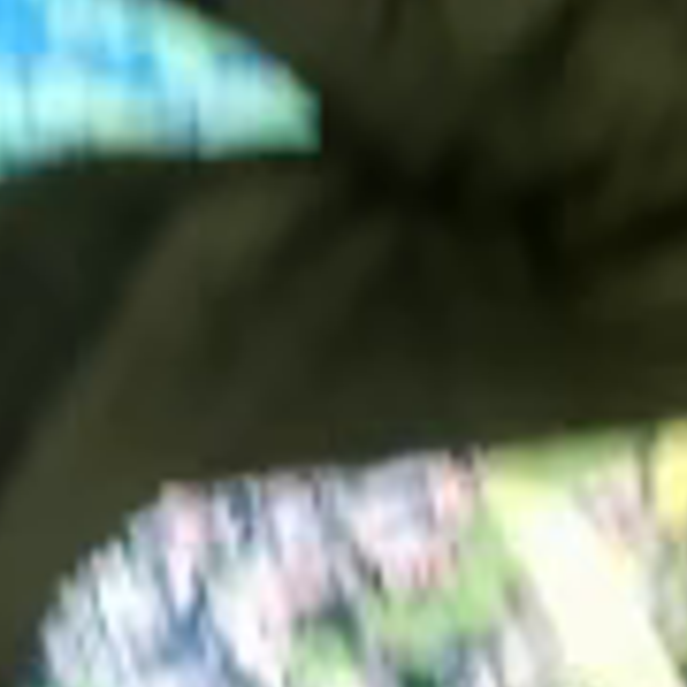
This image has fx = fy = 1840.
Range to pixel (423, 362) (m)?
About 0.672 m
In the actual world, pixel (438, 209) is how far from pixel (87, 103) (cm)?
About 14.0 cm
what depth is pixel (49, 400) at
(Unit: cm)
About 58.7 cm
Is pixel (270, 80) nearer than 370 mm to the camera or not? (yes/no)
No
